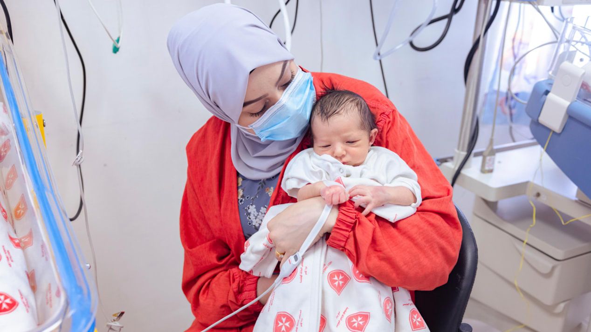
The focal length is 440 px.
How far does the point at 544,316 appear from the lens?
1.65 metres

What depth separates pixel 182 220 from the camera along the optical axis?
3.86 ft

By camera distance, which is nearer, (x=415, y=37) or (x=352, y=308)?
(x=352, y=308)

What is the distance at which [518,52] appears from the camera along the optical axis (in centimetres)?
218

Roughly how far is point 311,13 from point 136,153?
0.85 m

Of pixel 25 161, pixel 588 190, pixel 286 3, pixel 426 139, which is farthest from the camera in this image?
pixel 426 139

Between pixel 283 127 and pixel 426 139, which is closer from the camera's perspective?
pixel 283 127

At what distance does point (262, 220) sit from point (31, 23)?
918 mm

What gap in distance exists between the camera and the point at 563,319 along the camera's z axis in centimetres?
160

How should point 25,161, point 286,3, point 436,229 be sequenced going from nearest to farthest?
point 25,161 < point 436,229 < point 286,3

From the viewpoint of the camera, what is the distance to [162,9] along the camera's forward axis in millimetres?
1452

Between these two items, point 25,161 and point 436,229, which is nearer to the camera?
point 25,161

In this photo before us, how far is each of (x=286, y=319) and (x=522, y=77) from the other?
1938 mm

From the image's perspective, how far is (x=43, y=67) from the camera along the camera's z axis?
4.40 feet

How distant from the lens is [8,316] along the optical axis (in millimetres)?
524

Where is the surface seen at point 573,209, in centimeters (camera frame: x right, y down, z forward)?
(91, 14, 142)

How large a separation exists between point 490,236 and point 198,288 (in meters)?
1.20

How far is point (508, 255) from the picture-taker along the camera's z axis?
5.54ft

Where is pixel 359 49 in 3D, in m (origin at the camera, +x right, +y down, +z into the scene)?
(0.27, -0.49, 1.84)

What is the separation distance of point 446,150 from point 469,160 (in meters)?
0.57

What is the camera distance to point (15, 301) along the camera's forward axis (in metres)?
0.55

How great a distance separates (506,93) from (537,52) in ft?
0.80

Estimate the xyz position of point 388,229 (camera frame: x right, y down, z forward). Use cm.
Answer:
(19, 13, 90)
